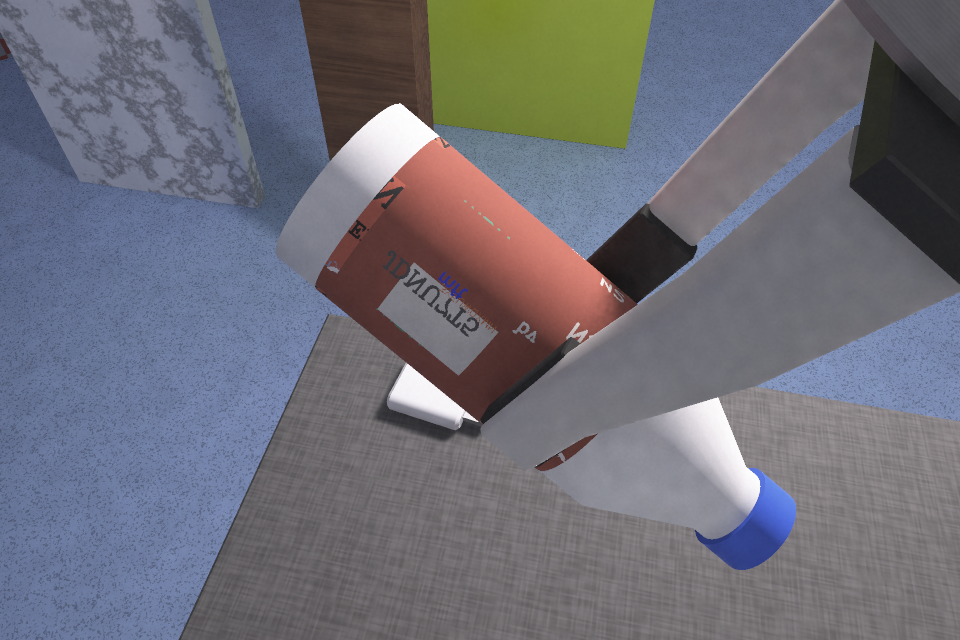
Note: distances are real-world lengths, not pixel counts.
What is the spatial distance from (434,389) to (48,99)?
1.741m

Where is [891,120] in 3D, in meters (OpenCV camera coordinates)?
(0.053, -0.026, 0.093)

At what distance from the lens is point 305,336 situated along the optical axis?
160.2 centimetres

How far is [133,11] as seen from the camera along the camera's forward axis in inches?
58.98

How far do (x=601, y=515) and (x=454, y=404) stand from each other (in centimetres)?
10.7

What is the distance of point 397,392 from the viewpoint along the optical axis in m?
0.440

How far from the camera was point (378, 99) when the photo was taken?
1.290 meters

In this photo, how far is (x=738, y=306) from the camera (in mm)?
113

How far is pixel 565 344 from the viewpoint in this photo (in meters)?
0.173

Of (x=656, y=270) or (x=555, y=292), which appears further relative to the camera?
(x=656, y=270)

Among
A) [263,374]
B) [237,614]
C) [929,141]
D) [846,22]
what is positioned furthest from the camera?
[263,374]

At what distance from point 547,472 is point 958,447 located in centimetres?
34.5

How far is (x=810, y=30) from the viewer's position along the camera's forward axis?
18.7 centimetres

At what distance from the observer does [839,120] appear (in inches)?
84.26

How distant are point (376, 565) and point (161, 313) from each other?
1.435 metres

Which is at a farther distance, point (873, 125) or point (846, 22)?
point (846, 22)

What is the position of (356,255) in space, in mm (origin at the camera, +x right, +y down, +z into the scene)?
(-34, -18, 195)
